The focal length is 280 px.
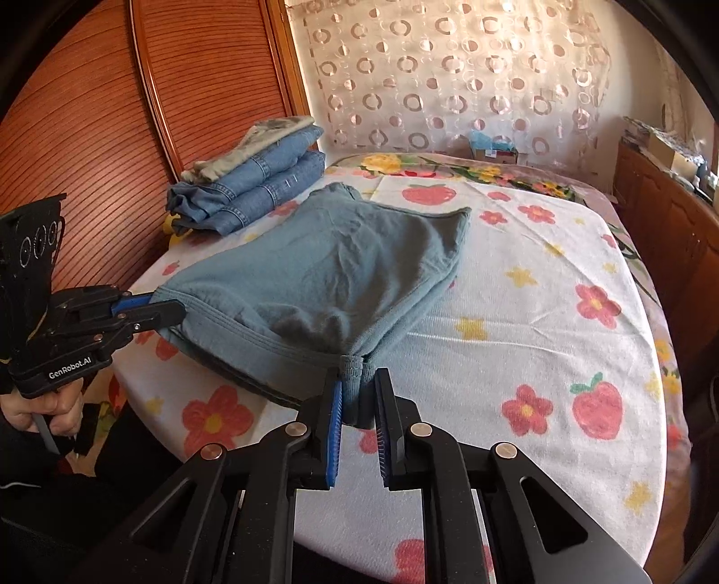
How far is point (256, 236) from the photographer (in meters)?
0.37

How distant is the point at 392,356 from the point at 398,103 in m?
2.12

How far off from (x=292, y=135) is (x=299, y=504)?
50.1cm

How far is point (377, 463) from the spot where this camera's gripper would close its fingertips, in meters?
0.07

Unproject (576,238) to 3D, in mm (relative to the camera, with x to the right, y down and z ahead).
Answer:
(292, -94, 279)

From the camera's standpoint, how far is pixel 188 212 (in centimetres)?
34.4

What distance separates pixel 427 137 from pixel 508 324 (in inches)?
80.33

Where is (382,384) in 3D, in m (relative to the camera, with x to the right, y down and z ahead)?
(0.010, 0.028, 0.103)

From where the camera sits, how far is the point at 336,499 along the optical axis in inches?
5.54

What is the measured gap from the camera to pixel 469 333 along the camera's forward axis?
20.8 cm

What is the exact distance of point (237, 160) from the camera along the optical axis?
35.8cm

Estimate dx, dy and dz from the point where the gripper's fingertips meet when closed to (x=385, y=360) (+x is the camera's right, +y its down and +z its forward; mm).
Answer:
(21, 1, 76)

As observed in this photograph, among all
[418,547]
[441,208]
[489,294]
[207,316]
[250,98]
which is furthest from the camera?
[250,98]

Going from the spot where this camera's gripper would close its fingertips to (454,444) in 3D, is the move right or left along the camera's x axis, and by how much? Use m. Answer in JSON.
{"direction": "right", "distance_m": 0.027}

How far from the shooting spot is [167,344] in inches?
10.00

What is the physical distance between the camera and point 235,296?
0.21 m

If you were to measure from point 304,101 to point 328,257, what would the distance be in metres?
2.29

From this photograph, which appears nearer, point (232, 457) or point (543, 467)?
point (232, 457)

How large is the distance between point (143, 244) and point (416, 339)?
35.24 inches

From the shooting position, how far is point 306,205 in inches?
14.07

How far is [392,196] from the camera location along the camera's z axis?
0.41m

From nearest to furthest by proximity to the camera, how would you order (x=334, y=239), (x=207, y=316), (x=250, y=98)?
(x=207, y=316), (x=334, y=239), (x=250, y=98)

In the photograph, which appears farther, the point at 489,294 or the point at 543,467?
the point at 489,294

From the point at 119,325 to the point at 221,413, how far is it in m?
0.10

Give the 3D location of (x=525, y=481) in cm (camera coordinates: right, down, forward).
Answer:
(4.5, 4.5, 5.4)

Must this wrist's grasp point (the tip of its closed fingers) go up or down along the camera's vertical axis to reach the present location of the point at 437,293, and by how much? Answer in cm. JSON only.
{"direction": "up", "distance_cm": 5.1}
